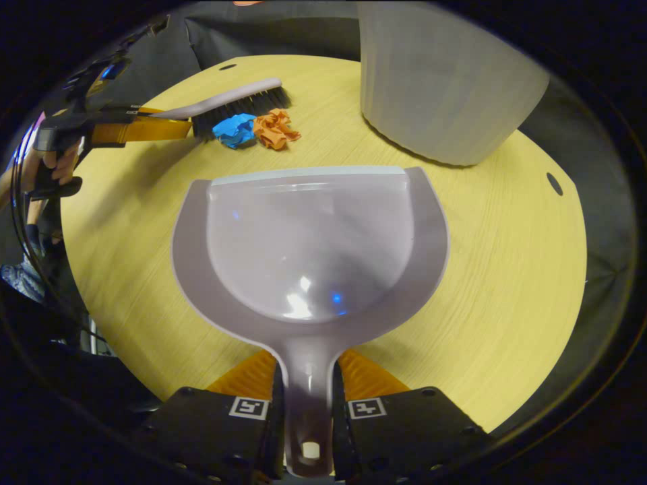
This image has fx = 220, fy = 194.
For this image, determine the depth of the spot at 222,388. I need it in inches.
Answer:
Looks like 3.0 in.
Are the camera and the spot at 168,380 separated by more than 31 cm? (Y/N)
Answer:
N
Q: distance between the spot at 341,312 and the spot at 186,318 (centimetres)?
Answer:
Around 14.6 cm, point to point.
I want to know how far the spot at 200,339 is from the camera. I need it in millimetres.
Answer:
The camera is 162 mm from the spot at 200,339.
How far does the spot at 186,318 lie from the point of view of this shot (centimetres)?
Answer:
17.0 cm or so.
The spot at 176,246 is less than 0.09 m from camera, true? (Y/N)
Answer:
N
